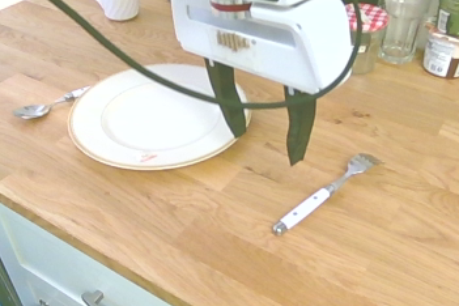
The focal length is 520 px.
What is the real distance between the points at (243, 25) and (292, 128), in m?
0.104
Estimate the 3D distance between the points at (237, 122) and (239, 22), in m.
0.131
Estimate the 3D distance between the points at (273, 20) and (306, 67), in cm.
4.7
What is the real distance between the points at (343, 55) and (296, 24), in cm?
4.7
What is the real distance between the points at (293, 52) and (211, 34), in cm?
10.5
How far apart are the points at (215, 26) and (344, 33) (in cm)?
13.1
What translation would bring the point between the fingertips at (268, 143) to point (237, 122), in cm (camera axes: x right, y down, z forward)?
-3.3, -2.2, 1.6
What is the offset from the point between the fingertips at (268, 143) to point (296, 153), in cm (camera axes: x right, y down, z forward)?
2.4, 1.0, -4.4
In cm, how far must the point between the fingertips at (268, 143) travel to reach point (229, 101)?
6.0
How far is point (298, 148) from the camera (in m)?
0.493
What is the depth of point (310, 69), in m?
0.413
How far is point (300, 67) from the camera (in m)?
0.421
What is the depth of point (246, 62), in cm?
47.1
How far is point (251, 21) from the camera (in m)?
0.443
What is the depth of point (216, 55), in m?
0.502
